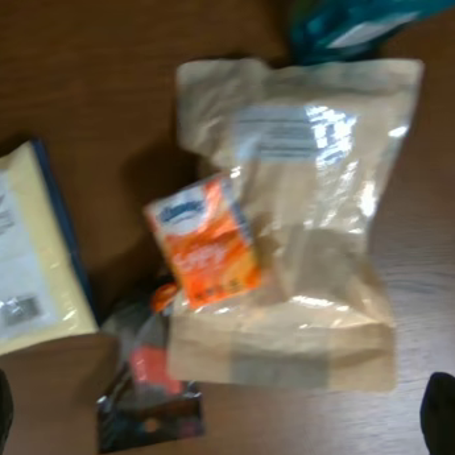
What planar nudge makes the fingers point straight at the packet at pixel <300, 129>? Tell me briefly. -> The offset is 50 mm right and 22 mm up.
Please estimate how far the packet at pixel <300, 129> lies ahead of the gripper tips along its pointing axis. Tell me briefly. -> Approx. 190 mm.
